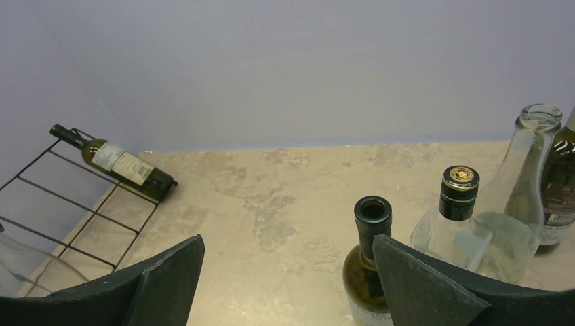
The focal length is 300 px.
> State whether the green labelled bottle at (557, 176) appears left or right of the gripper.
right
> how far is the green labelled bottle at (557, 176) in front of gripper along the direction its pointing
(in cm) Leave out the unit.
16.5
